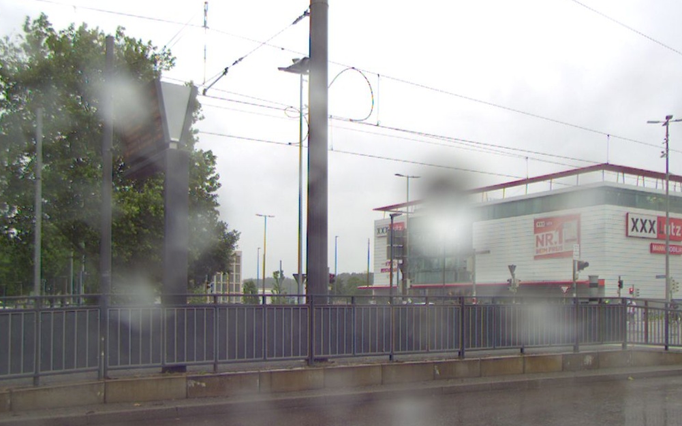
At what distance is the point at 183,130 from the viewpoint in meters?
8.55

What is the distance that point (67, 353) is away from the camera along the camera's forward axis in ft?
24.1

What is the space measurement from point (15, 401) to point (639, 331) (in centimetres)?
1153

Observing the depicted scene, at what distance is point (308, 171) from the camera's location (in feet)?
32.4

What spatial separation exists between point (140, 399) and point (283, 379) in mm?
1996

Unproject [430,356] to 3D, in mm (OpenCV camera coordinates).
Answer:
(1351, 2097, 10155)

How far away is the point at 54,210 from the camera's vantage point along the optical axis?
3673 centimetres

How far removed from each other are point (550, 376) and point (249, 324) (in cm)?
530

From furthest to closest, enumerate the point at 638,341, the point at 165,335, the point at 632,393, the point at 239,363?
the point at 638,341
the point at 632,393
the point at 239,363
the point at 165,335

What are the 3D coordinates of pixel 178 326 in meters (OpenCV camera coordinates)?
(-2.02, 1.35, 8.11)

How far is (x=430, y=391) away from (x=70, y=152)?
29391mm

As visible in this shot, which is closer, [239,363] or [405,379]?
[239,363]

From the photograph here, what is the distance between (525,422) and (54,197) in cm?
3207

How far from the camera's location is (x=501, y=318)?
1134cm

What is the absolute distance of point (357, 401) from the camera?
28.9ft

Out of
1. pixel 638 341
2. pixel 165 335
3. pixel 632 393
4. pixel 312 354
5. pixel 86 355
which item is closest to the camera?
pixel 86 355

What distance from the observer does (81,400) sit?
7.21m

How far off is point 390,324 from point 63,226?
31546mm

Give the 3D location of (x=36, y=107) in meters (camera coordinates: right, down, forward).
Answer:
(-3.40, -1.13, 7.45)

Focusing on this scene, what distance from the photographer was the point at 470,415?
409 inches

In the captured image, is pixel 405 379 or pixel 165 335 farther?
pixel 405 379

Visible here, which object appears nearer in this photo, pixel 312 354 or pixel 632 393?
pixel 312 354

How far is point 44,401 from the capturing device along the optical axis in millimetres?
6953
